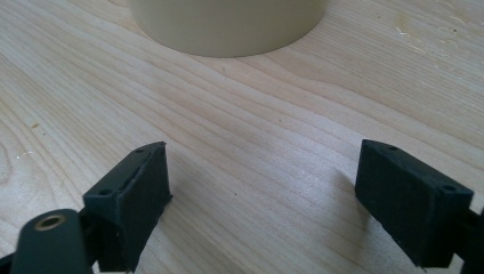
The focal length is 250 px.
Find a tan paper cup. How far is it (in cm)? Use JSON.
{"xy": [207, 27], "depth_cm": 12.3}
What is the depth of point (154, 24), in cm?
13.4
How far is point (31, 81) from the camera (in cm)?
13.0
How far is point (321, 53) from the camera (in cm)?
14.0
